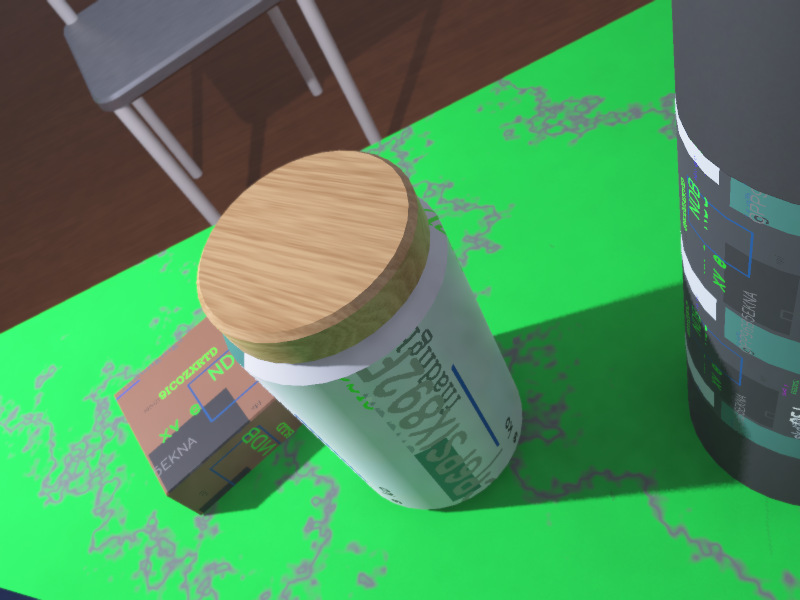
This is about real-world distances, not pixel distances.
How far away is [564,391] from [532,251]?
7.7cm

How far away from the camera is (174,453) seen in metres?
0.30

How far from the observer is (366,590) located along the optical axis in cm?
26.3

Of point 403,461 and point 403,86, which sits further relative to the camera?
point 403,86

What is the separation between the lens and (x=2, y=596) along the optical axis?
0.27 metres

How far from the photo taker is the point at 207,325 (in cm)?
33.7

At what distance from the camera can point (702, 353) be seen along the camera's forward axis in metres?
0.20

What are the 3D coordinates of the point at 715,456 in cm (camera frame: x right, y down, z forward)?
(11.2, 5.6, 24.2)

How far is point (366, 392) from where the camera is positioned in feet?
0.63

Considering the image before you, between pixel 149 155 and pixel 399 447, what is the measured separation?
6.142 ft

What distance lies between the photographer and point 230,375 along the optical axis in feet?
1.03

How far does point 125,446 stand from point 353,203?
0.23 metres

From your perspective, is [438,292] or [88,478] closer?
[438,292]

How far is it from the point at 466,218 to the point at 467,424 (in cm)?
15.3

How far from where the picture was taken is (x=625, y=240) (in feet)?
1.03

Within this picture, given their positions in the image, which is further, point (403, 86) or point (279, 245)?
point (403, 86)

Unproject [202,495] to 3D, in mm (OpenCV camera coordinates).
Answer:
(-87, 87, 301)

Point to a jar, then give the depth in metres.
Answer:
(364,326), 0.177 metres
